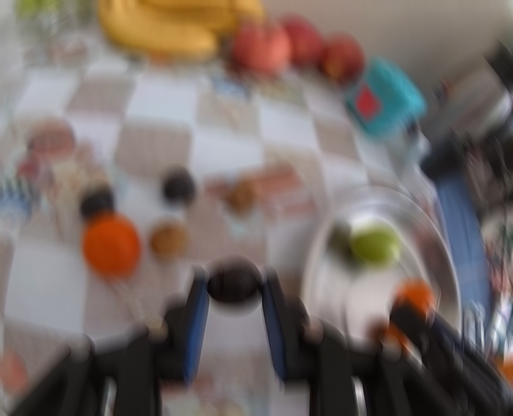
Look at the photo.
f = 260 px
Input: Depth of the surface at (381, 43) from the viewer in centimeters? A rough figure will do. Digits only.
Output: 38
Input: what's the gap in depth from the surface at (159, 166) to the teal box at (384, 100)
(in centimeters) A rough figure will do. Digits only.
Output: 9
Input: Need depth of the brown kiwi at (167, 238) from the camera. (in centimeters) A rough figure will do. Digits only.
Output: 16
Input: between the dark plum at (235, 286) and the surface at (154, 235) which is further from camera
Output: surface at (154, 235)
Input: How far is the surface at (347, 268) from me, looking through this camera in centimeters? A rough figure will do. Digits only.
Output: 22
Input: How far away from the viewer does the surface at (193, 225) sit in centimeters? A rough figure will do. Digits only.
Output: 19
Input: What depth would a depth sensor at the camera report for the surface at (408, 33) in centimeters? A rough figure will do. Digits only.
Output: 35
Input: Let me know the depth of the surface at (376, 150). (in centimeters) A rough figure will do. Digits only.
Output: 32
